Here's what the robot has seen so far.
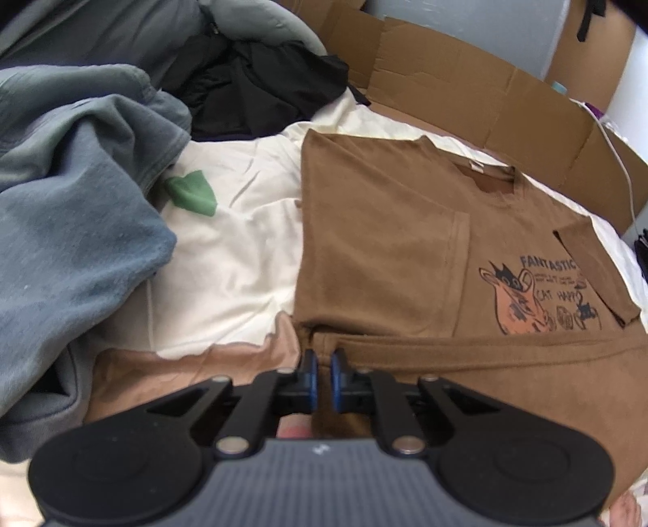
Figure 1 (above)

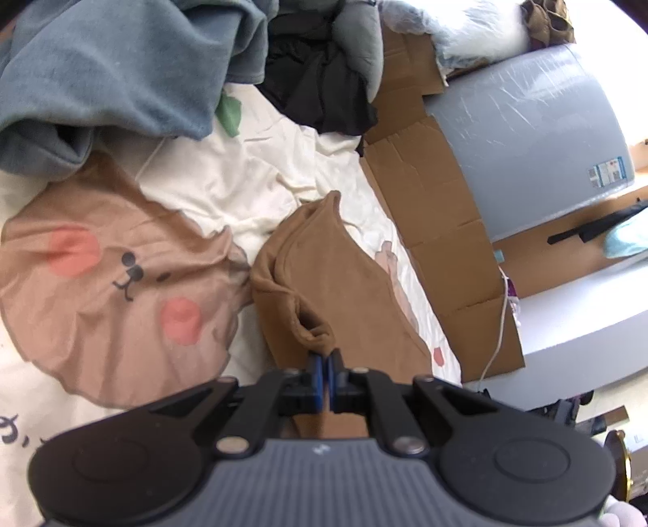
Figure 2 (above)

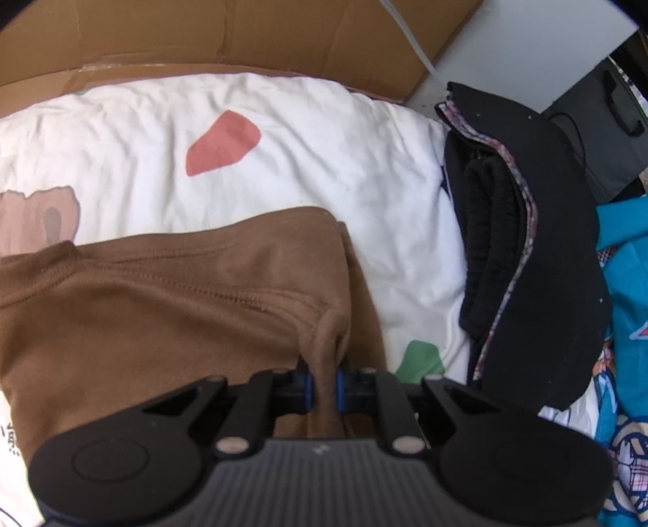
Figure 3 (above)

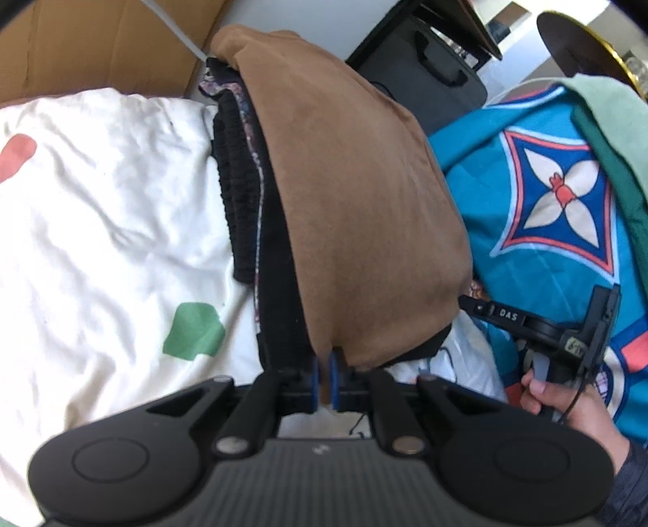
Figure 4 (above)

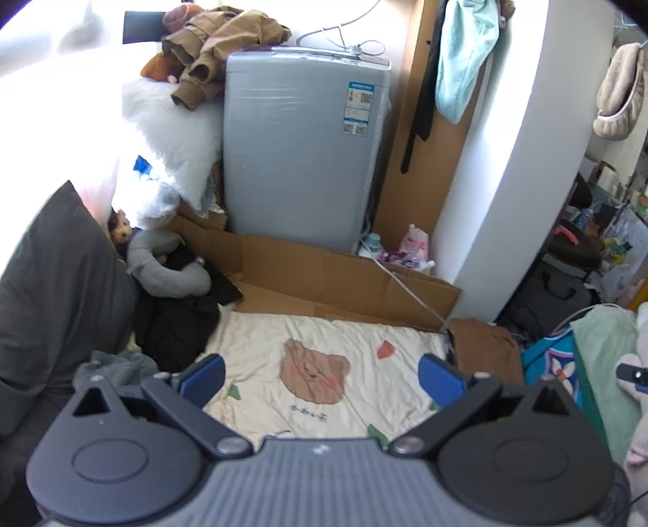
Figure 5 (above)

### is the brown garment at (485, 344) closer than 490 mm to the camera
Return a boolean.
false

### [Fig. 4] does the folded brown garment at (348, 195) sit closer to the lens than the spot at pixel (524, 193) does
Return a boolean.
true

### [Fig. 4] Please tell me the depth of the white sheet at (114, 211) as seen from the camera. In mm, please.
about 174 mm

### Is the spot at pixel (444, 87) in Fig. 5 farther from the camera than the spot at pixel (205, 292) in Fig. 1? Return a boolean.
true

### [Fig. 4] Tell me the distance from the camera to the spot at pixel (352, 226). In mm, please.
about 164 mm

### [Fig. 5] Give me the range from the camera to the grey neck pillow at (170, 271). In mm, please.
about 736 mm

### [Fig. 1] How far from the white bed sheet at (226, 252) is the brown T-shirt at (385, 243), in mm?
about 123 mm

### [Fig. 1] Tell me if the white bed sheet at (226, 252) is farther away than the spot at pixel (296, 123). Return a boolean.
false

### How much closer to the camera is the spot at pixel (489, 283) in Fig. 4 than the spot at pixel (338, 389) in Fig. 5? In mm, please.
395 mm

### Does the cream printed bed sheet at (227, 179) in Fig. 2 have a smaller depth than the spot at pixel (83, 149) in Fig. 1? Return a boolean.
false

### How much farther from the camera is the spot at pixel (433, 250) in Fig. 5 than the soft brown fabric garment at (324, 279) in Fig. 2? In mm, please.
724 mm

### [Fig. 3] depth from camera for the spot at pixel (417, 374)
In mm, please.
about 199 mm

